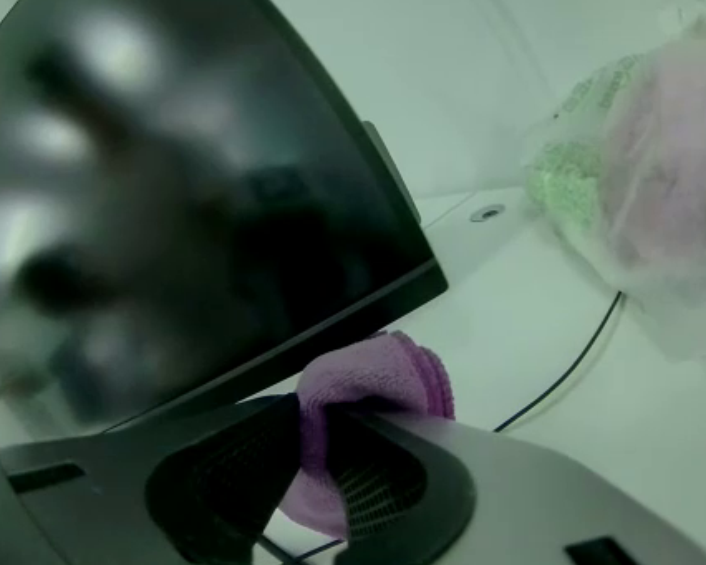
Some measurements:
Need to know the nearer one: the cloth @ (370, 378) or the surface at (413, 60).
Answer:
the cloth @ (370, 378)
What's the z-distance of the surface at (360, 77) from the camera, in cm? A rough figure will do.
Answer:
71 cm
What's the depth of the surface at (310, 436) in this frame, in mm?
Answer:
102 mm
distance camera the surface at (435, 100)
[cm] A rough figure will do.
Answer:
56 cm
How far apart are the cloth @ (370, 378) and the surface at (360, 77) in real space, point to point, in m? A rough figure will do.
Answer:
0.96 m
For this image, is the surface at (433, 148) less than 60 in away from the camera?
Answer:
yes
